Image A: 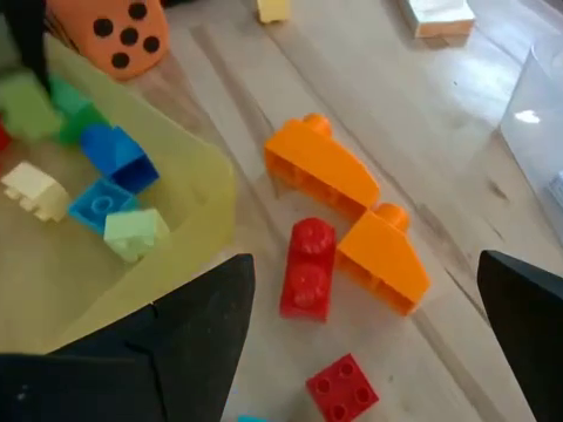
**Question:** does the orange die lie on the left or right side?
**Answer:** Left

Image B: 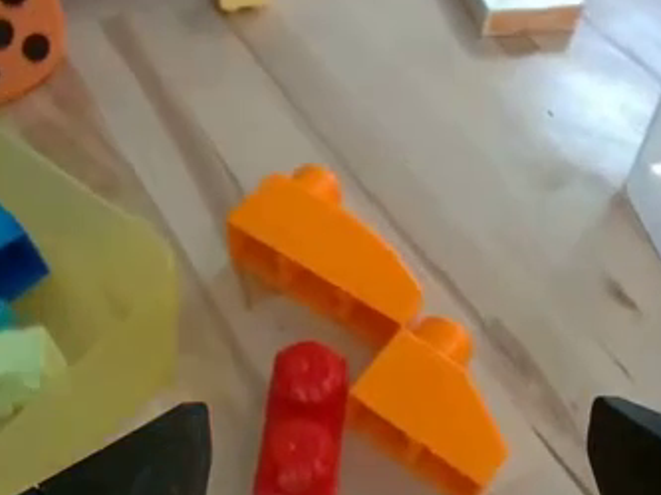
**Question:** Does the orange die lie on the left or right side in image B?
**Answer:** Left

